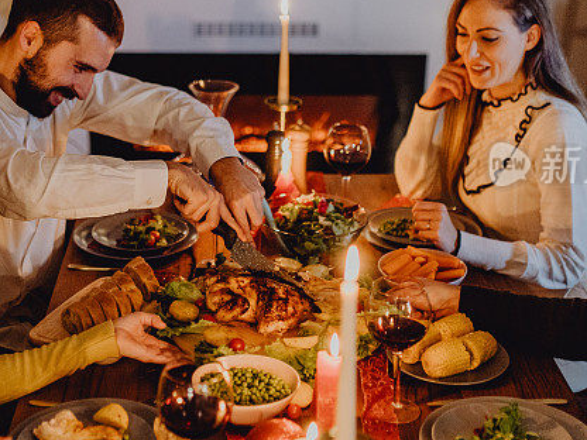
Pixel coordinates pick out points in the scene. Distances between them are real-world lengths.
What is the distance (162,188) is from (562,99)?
1.03 meters

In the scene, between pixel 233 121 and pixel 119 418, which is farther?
pixel 233 121

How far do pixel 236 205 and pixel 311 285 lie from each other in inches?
10.4

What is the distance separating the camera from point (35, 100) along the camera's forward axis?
213 centimetres

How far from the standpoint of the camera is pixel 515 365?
164 centimetres

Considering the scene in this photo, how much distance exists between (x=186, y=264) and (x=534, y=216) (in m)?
0.86

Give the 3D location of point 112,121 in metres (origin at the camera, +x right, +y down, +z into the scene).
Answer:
(-0.48, -0.26, 2.50)

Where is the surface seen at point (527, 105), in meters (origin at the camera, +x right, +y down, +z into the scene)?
(0.57, -0.28, 2.36)

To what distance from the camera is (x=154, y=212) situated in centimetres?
222

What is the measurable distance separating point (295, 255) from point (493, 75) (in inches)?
29.4

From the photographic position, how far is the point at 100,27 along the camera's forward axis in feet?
6.72

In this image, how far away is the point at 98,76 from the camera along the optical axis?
8.14 feet

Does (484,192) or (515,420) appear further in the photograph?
(484,192)

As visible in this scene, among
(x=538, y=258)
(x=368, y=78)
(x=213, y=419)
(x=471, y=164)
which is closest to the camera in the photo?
(x=213, y=419)

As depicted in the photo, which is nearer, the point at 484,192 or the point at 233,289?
the point at 233,289

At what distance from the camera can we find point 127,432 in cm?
137

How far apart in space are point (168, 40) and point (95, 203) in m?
2.23

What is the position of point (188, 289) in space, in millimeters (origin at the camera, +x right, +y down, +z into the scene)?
(-195, 129, 1766)

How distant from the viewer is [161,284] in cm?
187

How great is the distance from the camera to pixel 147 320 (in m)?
1.63

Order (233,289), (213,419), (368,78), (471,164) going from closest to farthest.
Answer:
1. (213,419)
2. (233,289)
3. (471,164)
4. (368,78)

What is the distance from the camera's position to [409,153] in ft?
8.33

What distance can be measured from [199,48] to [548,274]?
2.31 metres
